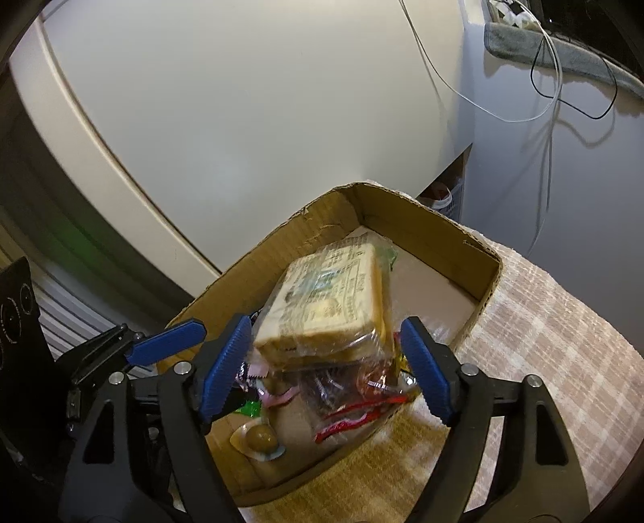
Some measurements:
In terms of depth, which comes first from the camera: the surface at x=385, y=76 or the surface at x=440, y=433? That's the surface at x=440, y=433.
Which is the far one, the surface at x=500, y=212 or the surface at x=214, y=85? The surface at x=500, y=212, it's more distant.
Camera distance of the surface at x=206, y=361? Approximately 7.5 centimetres.
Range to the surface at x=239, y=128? Its depth is about 20.2 centimetres.
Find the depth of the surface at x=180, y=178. The depth is 19.1 centimetres.
